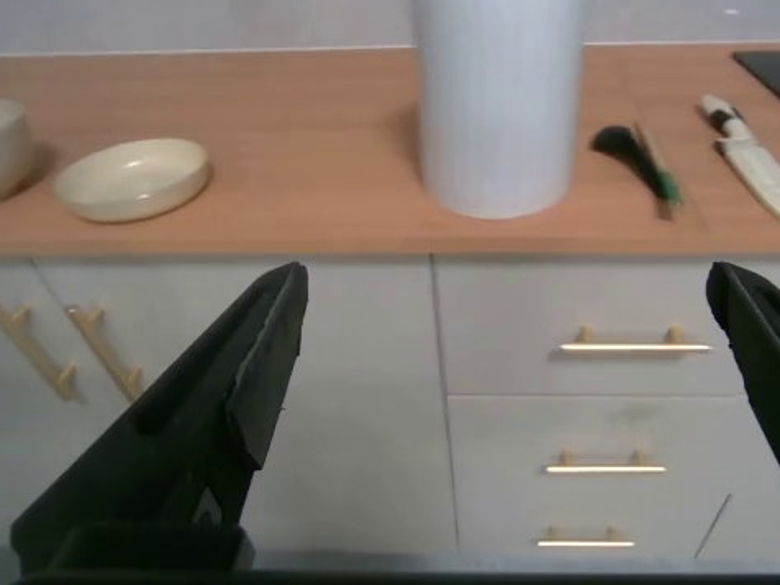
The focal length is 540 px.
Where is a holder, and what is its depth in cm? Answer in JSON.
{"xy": [498, 102], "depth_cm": 41.0}
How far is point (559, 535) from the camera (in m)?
0.885
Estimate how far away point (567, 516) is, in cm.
83.6
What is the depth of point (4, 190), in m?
0.526
